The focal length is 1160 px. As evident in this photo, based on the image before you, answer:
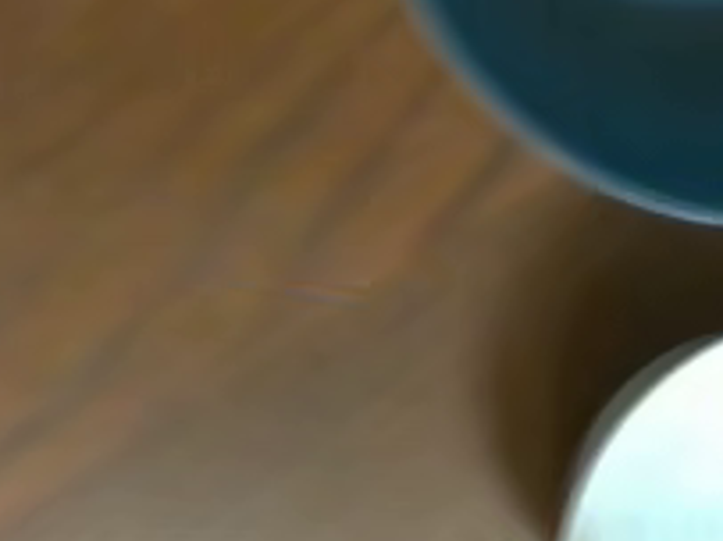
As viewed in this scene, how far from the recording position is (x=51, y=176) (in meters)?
0.282

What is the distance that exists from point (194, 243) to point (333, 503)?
0.072m

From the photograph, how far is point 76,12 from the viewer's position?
0.909 feet

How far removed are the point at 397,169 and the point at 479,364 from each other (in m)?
0.053

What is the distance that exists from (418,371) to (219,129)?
75mm

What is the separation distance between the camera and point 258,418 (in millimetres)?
291

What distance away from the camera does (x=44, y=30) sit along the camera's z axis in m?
0.277

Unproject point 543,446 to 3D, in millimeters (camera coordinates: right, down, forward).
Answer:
(47, 45, 294)

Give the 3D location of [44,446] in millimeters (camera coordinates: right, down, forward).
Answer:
(-71, 41, 289)

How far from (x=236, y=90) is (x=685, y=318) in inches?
4.92

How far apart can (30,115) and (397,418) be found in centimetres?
11.0

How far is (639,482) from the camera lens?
0.970 feet

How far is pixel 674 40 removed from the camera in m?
0.281

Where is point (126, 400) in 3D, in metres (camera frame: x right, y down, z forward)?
(-0.053, 0.030, 0.289)

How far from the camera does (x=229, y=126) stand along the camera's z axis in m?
0.281

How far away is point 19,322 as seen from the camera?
0.937ft

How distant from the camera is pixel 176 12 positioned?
278mm
